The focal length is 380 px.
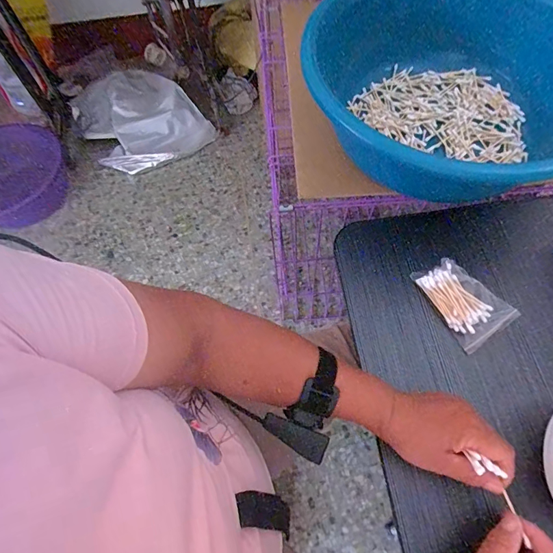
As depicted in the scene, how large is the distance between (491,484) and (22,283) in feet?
1.357

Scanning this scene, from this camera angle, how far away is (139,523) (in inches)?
8.58

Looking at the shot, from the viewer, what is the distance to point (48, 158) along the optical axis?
1.198 metres

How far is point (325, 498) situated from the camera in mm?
823

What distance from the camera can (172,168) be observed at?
1.175 metres

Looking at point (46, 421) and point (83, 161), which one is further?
point (83, 161)

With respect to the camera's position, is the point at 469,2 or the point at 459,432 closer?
the point at 459,432

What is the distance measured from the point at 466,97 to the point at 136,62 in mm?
1166

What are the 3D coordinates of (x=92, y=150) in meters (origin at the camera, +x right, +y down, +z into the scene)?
(-0.582, -0.396, 1.205)

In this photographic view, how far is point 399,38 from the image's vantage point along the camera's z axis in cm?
59.3

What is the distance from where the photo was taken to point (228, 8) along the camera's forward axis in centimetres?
103.0

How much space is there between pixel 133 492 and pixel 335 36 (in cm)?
58.4

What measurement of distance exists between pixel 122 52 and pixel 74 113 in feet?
0.933

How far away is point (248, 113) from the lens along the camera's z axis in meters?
1.246

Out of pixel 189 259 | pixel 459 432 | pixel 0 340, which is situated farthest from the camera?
pixel 189 259

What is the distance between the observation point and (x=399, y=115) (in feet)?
1.930

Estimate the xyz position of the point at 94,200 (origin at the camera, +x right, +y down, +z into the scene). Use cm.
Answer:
(-56.1, -23.2, 117.3)

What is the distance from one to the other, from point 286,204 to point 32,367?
98.8cm

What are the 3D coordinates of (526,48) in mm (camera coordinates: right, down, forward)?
(373, -341, 569)

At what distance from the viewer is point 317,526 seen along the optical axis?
0.799m

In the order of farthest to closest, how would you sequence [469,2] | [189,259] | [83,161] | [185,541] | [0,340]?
[83,161] → [189,259] → [469,2] → [185,541] → [0,340]

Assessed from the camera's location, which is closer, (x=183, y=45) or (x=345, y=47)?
(x=345, y=47)

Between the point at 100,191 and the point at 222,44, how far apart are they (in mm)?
582
